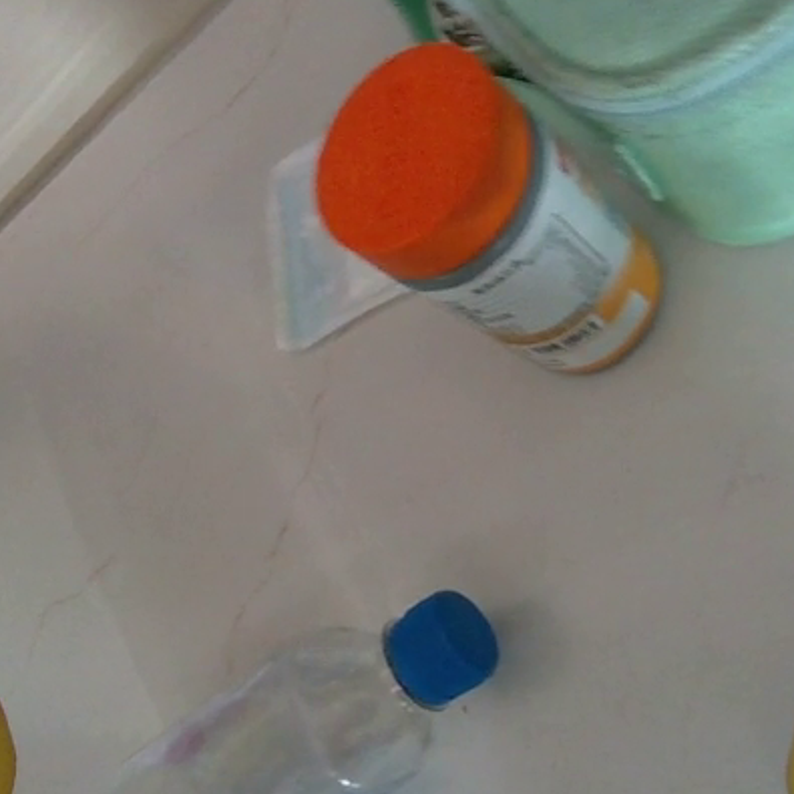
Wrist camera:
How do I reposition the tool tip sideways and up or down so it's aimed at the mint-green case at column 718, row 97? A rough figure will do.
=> Move 7 cm to the right and 7 cm up.
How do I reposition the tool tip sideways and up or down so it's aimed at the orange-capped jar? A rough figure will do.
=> Move 2 cm to the right and 4 cm up.
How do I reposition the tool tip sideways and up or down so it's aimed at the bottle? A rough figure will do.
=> Move 4 cm to the left and 12 cm down.
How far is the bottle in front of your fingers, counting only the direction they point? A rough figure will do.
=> About 11 cm along the axis.
